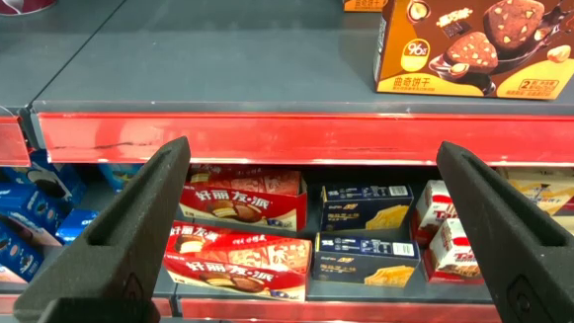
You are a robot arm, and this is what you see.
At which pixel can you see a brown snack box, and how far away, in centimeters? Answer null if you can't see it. (482, 36), 22 cm
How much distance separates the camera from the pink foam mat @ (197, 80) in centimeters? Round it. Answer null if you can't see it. null
